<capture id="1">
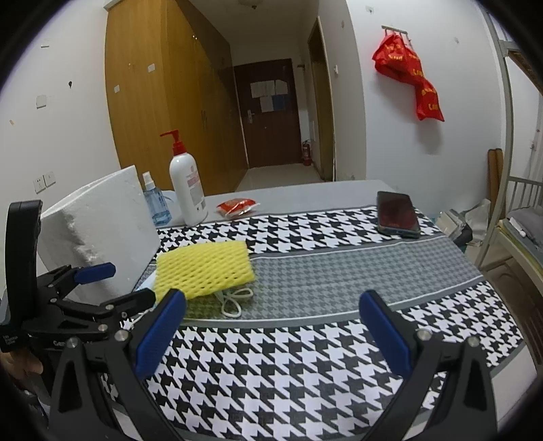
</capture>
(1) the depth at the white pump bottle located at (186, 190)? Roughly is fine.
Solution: From the viewpoint of this photo, the white pump bottle located at (186, 190) is 37 centimetres away.
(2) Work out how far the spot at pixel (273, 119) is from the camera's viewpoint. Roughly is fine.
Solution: Along the camera's viewing axis, the spot at pixel (273, 119) is 337 centimetres out.
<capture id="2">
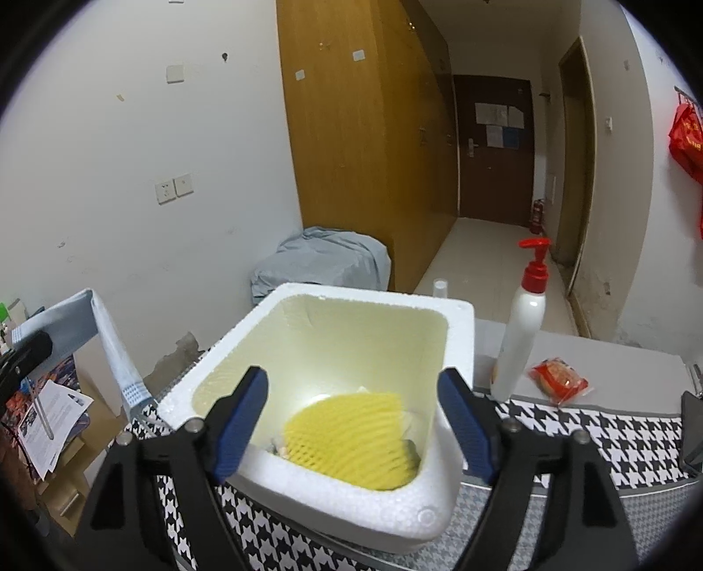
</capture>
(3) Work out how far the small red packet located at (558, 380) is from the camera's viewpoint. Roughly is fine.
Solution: Along the camera's viewing axis, the small red packet located at (558, 380) is 26 centimetres out.
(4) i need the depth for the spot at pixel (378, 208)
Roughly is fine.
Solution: In this image, the depth of the spot at pixel (378, 208) is roughly 132 centimetres.
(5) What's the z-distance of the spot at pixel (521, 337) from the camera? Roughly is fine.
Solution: From the viewpoint of this photo, the spot at pixel (521, 337) is 23 centimetres away.
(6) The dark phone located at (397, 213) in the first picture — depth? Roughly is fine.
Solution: From the lens, the dark phone located at (397, 213) in the first picture is about 32 centimetres away.
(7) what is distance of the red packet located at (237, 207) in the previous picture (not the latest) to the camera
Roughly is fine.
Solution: The red packet located at (237, 207) in the previous picture (not the latest) lies at roughly 40 centimetres from the camera.
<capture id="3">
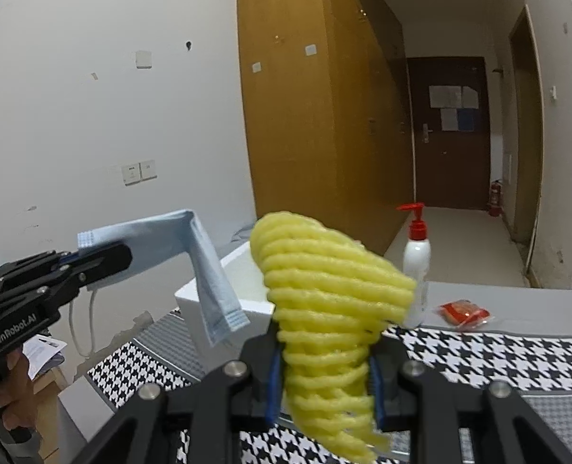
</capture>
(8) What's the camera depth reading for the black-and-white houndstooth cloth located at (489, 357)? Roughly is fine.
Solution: The black-and-white houndstooth cloth located at (489, 357) sits 31 centimetres from the camera.
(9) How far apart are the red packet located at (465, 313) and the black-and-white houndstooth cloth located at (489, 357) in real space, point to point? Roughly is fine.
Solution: In the real scene, the red packet located at (465, 313) and the black-and-white houndstooth cloth located at (489, 357) are separated by 9 centimetres, point to point.
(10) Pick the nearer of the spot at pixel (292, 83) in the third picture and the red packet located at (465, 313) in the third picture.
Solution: Of the spot at pixel (292, 83) in the third picture and the red packet located at (465, 313) in the third picture, the shallower in depth is the red packet located at (465, 313) in the third picture.
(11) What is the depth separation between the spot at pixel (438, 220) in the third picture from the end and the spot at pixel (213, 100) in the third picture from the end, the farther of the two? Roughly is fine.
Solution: Subtracting the depth of the spot at pixel (438, 220) in the third picture from the end from that of the spot at pixel (213, 100) in the third picture from the end gives 76 centimetres.
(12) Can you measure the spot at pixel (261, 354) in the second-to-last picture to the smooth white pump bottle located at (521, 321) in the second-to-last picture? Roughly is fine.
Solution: The direct distance between the spot at pixel (261, 354) in the second-to-last picture and the smooth white pump bottle located at (521, 321) in the second-to-last picture works out to 24 centimetres.
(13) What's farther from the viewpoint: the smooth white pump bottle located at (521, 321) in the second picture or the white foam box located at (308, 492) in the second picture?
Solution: Comparing the smooth white pump bottle located at (521, 321) in the second picture with the white foam box located at (308, 492) in the second picture, the object at greater depth is the smooth white pump bottle.
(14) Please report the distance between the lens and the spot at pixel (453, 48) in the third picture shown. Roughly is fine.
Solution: The image puts the spot at pixel (453, 48) in the third picture shown at a depth of 268 centimetres.
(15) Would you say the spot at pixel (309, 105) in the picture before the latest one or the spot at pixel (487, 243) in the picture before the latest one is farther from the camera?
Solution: Of the spot at pixel (309, 105) in the picture before the latest one and the spot at pixel (487, 243) in the picture before the latest one, the more distant from the viewpoint is the spot at pixel (487, 243) in the picture before the latest one.
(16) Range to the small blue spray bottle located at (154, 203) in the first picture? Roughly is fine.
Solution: The camera's distance to the small blue spray bottle located at (154, 203) in the first picture comes out to 42 centimetres.
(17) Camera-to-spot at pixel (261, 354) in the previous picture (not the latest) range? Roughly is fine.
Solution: The spot at pixel (261, 354) in the previous picture (not the latest) sits 20 centimetres from the camera.
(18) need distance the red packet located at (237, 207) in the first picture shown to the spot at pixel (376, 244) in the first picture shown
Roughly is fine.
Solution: Between the red packet located at (237, 207) in the first picture shown and the spot at pixel (376, 244) in the first picture shown, the distance is 26 centimetres.
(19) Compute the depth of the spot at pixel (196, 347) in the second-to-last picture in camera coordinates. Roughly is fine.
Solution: Measured from the camera, the spot at pixel (196, 347) in the second-to-last picture is 107 centimetres away.
